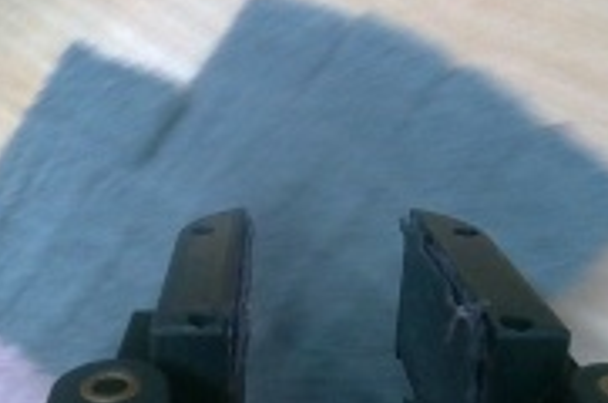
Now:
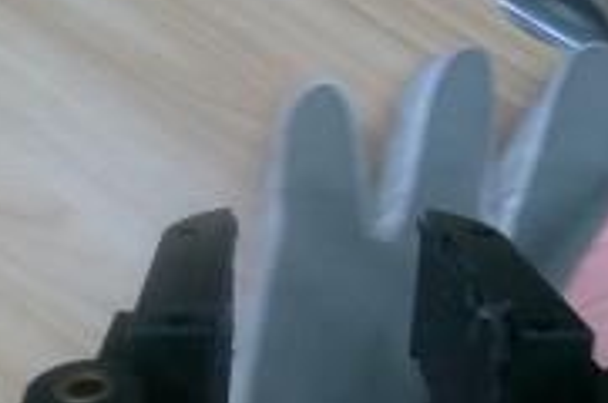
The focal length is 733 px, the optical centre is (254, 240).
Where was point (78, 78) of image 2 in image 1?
out of view
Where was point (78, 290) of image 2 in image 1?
out of view
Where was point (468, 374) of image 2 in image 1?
on the gripper
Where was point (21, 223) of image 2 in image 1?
out of view
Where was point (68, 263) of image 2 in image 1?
out of view
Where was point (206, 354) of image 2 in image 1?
on the gripper
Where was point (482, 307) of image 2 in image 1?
on the gripper
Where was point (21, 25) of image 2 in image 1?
out of view
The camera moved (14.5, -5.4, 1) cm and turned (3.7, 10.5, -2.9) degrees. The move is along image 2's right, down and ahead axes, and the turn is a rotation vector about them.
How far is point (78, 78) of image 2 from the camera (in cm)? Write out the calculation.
In image 1: out of view, so can't triangulate
Estimated depth ≈ 21.2 cm
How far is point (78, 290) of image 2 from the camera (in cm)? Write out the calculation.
In image 1: out of view, so can't triangulate
Estimated depth ≈ 18.2 cm
